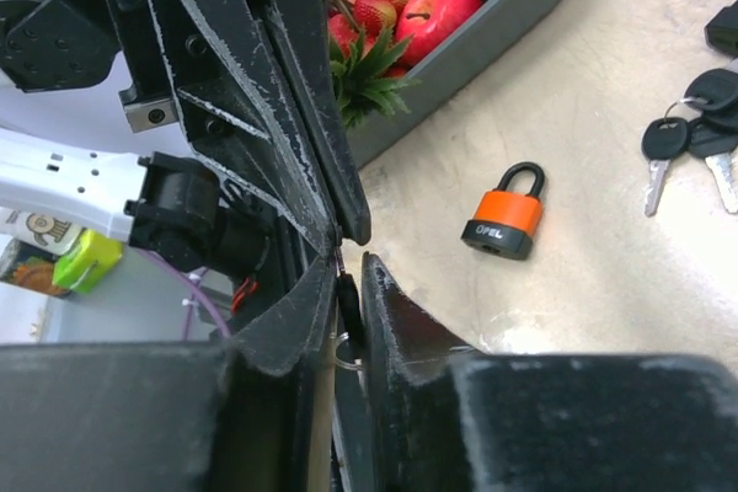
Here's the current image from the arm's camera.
left or right: which way must the orange padlock be moved to line up with the gripper?
A: right
B: left

B

Would the gripper's fingertips pass the orange padlock on a forward move of 5 centimetres?
A: No
B: Yes

A

